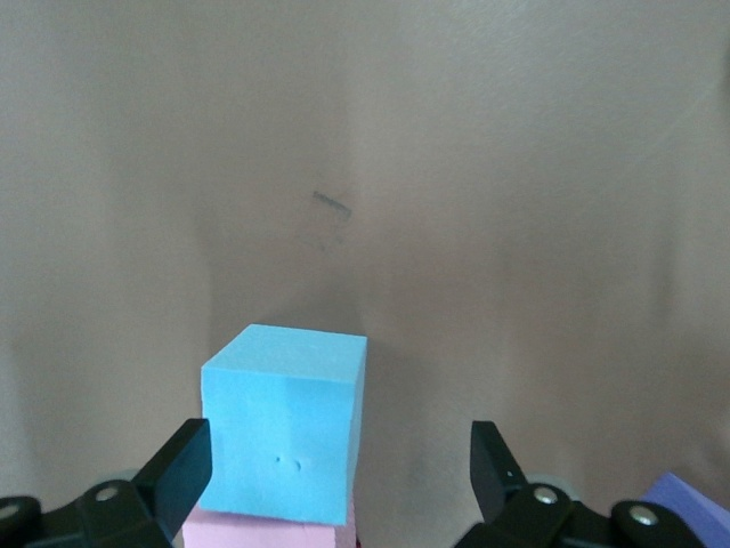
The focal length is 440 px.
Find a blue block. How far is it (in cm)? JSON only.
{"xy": [284, 422], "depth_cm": 16.5}
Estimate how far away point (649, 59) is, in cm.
18.9
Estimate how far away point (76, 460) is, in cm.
23.8
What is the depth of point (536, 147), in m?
0.198
